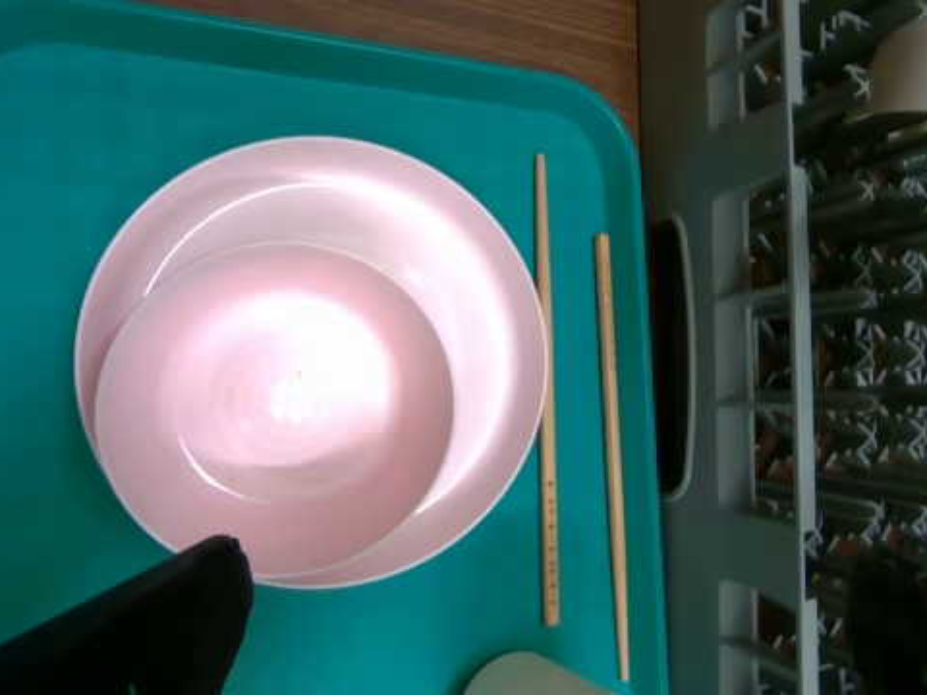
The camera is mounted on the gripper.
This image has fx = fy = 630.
Panning which way, left or right, would be a mistake if you want the pink plate at [275, 416] centred in the shot?
A) left
B) right
B
If I pad the canvas so the pink plate at [275, 416] ends up centred, which side needs the extra padding, left or right?
A) left
B) right
A
